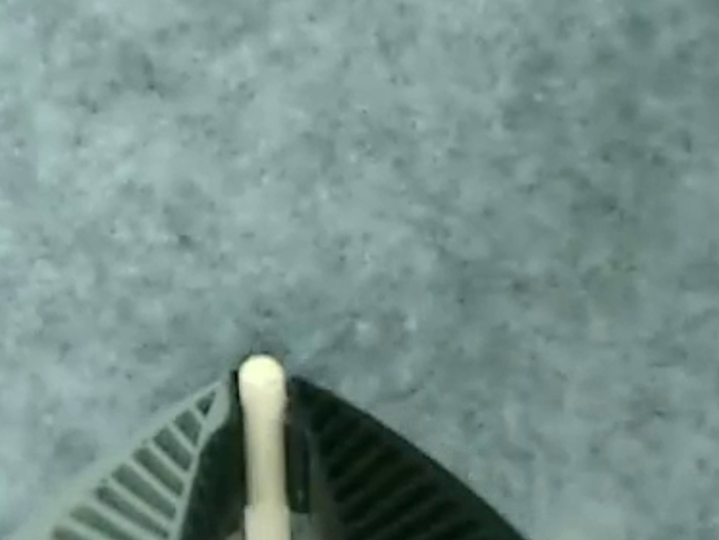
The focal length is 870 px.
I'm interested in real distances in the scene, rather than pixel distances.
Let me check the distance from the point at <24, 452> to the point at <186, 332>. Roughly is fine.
3 centimetres
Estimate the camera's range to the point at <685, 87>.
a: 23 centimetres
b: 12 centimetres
b: 12 centimetres
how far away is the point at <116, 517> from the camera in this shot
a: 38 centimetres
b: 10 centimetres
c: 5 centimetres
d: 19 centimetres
b: 10 centimetres
